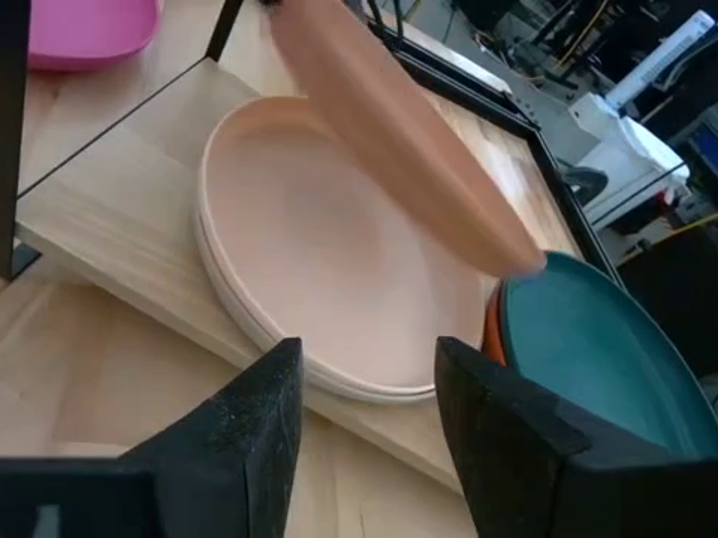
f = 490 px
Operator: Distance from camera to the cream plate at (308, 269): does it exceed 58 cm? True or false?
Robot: false
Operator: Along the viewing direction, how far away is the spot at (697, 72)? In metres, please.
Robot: Roughly 4.413 m from the viewpoint.
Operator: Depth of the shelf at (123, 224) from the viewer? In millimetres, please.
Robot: 218 mm, roughly.
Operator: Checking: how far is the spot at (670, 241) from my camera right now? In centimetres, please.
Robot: I'd estimate 220.6 cm.
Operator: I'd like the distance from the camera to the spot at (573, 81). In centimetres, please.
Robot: About 446.2 cm.
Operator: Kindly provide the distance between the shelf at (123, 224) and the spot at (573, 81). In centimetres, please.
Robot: Straight line: 499.3 cm.
